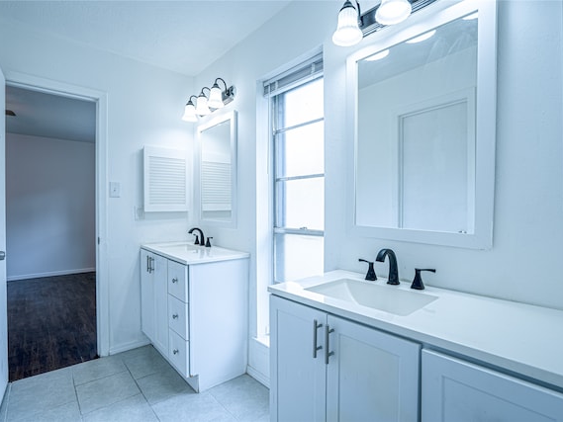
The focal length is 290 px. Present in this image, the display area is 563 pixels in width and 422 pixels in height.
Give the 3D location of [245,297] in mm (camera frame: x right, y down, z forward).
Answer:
(-267, 645, 2160)

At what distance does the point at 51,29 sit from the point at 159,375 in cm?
264

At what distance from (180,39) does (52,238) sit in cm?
474

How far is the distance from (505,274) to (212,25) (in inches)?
88.2

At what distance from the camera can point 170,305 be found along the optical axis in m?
2.05

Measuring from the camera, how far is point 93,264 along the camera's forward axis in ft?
18.1

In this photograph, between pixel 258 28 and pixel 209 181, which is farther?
pixel 209 181

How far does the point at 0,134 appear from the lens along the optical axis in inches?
67.8

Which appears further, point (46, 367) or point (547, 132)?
point (46, 367)

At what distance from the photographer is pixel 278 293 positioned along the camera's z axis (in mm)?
1223

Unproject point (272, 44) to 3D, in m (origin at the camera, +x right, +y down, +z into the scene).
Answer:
(-0.06, -1.13, 1.99)

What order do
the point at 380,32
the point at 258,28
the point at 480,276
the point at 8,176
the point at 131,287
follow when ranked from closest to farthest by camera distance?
1. the point at 480,276
2. the point at 380,32
3. the point at 258,28
4. the point at 131,287
5. the point at 8,176

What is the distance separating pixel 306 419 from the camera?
111 cm

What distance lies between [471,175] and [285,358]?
3.36ft

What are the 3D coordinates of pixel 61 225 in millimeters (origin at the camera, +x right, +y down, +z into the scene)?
(-4000, 270, 5189)

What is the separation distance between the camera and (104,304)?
7.73 ft

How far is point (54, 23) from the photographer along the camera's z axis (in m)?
2.00

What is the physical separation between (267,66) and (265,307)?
5.63ft

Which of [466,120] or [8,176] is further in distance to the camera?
[8,176]

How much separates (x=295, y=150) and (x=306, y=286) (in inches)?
43.1

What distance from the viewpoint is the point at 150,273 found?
7.72ft

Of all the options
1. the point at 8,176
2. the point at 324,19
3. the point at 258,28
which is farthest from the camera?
the point at 8,176

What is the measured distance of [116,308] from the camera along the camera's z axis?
2.42 m
